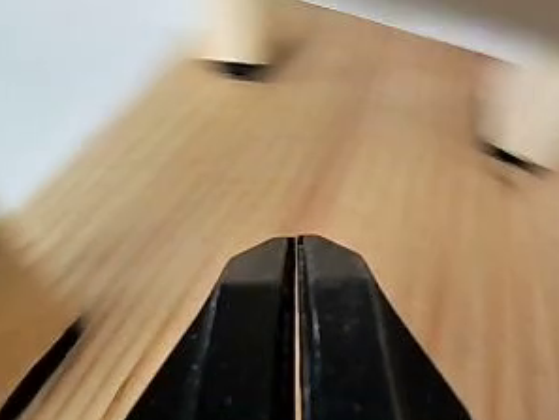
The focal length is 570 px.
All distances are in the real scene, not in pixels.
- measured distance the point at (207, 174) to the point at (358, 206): 4.9 cm
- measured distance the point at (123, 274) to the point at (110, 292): 0.6 cm
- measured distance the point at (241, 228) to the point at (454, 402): 10.9 cm
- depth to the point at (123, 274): 14.8 cm
